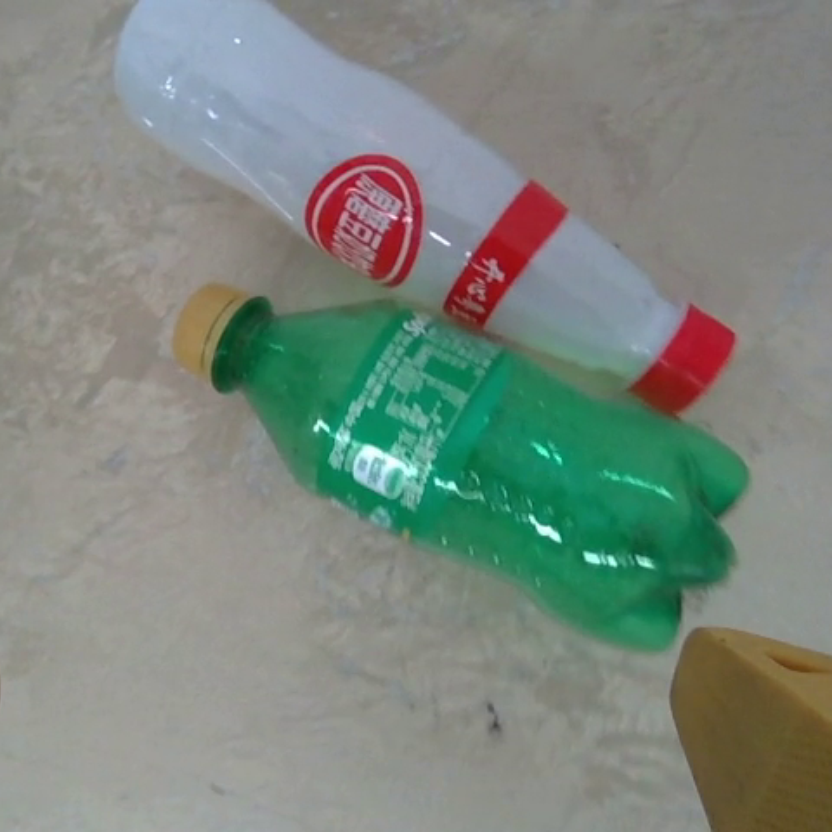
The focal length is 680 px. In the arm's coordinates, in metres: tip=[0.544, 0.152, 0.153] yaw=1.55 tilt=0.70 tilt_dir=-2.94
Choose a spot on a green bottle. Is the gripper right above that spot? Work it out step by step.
Green bottle: at (474, 458)
Spot straight below the gripper: (408, 600)
Offset right in the image ≈ 0.021 m
Offset up in the image ≈ 0.037 m
Image right, in the arm's axes = (cos(yaw), sin(yaw)) = (cos(1.55), sin(1.55)) = (0.021, 1.000)
Image up, in the arm's axes = (-sin(yaw), cos(yaw)) = (-1.000, 0.021)
Move = offset right × image right + offset up × image up = 0.021 × (0.021, 1.000) + 0.037 × (-1.000, 0.021) = (-0.037, 0.022) m
Goal = tip + move = (0.544, 0.152) + (-0.037, 0.022) = (0.507, 0.174) m
Distance to move = √((-0.037)² + 0.022²) = 0.043 m
Lined up (within 0.02 m)? 0.043 ≥ 0.02, so no
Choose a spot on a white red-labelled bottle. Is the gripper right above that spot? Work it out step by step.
White red-labelled bottle: at (385, 208)
Spot straight below the gripper: (408, 600)
Offset right in the image ≈ 0.000 m
Offset up in the image ≈ 0.110 m
Image right, in the arm's axes = (cos(yaw), sin(yaw)) = (cos(1.55), sin(1.55)) = (0.021, 1.000)
Image up, in the arm's axes = (-sin(yaw), cos(yaw)) = (-1.000, 0.021)
Move = offset right × image right + offset up × image up = 0.000 × (0.021, 1.000) + 0.110 × (-1.000, 0.021) = (-0.110, 0.002) m
Goal = tip + move = (0.544, 0.152) + (-0.110, 0.002) = (0.434, 0.154) m
Distance to move = √((-0.110)² + 0.002²) = 0.110 m
Lined up (within 0.02 m)? 0.110 ≥ 0.02, so no
